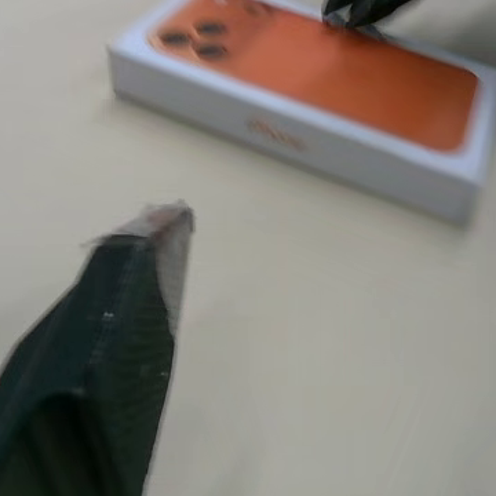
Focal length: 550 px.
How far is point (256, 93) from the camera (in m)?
0.243
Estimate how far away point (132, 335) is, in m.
0.069
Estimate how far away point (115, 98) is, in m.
0.247
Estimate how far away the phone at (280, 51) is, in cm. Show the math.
Actual span ≈ 15.6 cm
Edge pixels: (172, 14), (471, 116)
Span in the image = sqrt((471 - 172)^2 + (116 - 14)^2) = 316 px
Depth = focal length * actual span / span in the image = 550 * 15.6 / 316 = 27.2 cm
